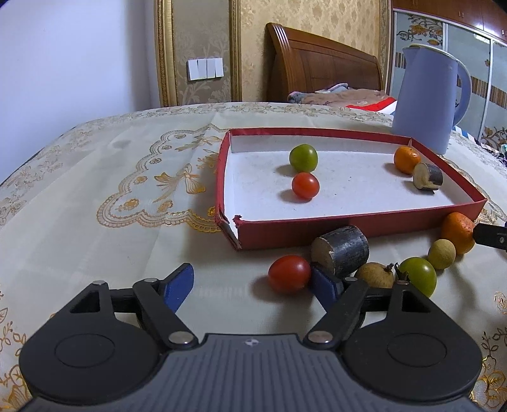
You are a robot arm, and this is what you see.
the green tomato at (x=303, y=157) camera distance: 26.3 cm.
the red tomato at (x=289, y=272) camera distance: 13.3 cm.
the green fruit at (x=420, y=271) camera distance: 12.6 cm.
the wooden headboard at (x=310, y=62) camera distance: 120.1 cm.
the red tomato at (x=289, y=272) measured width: 2.6 cm.
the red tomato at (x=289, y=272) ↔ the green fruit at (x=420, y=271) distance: 9.1 cm.
